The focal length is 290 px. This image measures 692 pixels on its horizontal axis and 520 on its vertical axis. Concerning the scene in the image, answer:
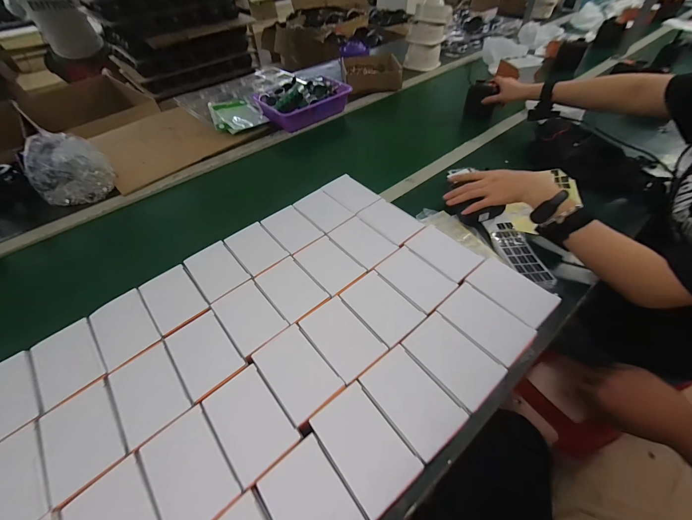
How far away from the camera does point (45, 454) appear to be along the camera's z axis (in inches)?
11.38

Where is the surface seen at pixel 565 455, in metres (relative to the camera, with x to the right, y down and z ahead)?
(0.722, 0.640, 0.966)

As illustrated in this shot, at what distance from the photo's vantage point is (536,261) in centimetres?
53.6

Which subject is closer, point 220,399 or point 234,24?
point 220,399

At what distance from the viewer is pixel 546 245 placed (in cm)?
57.6

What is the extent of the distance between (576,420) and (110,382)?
1.24 m

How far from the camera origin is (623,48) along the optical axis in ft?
3.88

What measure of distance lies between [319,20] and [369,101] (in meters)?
1.58

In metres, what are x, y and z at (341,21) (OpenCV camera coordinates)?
(-0.034, -1.703, 2.098)

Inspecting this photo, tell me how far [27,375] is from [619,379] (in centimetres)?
78.2

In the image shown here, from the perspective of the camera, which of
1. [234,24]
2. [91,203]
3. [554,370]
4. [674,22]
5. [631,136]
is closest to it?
[91,203]

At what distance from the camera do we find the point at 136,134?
0.90m

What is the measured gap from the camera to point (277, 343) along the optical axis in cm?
35.0

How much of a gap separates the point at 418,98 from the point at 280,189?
72.9cm

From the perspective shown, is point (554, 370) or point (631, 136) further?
point (554, 370)

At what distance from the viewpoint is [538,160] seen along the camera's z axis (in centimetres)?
71.6

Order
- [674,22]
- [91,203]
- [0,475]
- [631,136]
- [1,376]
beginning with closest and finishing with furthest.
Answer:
[0,475], [1,376], [91,203], [631,136], [674,22]

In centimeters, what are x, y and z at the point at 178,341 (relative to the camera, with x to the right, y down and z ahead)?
(-20.4, 9.9, 35.9)

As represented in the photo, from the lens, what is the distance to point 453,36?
1397 millimetres

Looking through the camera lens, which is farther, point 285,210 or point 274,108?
point 274,108

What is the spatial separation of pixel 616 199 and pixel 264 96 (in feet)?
3.25

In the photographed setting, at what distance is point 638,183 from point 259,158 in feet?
3.16

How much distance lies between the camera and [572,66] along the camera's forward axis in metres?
1.10
